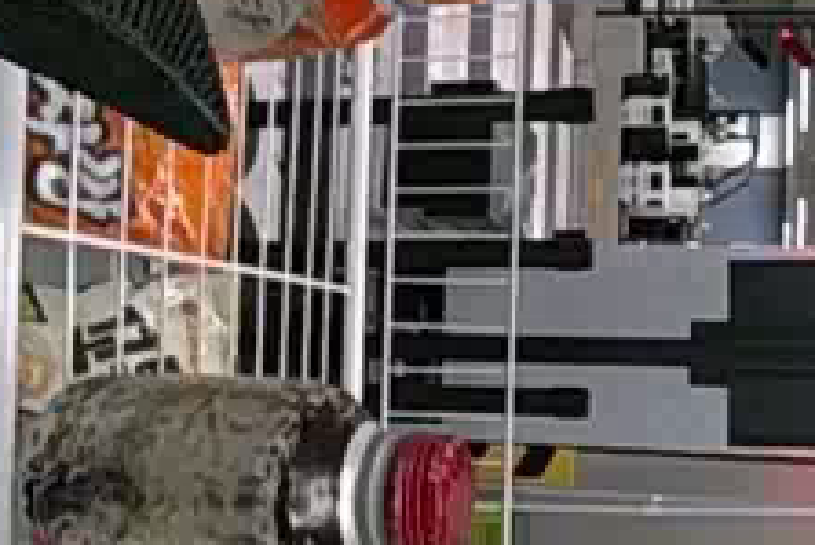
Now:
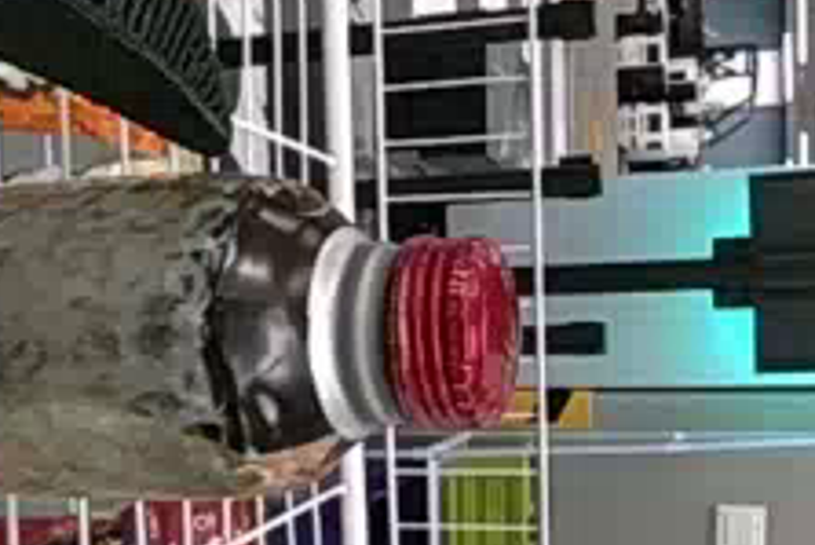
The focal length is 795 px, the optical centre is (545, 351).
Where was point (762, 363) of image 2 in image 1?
[734, 437]
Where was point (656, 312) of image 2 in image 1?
[636, 384]
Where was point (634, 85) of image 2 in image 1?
[637, 144]
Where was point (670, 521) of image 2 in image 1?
out of view
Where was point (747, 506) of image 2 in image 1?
out of view
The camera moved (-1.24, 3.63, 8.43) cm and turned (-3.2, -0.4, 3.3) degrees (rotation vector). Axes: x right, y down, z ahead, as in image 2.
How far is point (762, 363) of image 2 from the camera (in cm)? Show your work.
In image 1: (734, 437)
Lens distortion: small
Without the rotation = (734, 437) rotated by (3.2, 0.4, -3.3) degrees = (742, 381)
Parallax in x = 742 - 762 = -20 px
Pixels from centre = 742 - 545 = 197 px
Depth = (focal length * move right - pixels from centre * move ahead) / parallax = (795 * (-1.24) - 197 * 8.43) / (-20) = (-985.8 - 1660.71) / (-20) = -2646.51 / (-20) = 132.3 cm
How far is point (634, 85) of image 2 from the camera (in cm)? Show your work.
In image 1: (637, 144)
Lens distortion: small
Without the rotation = (637, 144) rotated by (3.2, 0.4, -3.3) degrees = (631, 90)
Parallax in y = 90 - 85 = 5 px, too small to triangulate
Estimated depth ≈ 835.1 cm
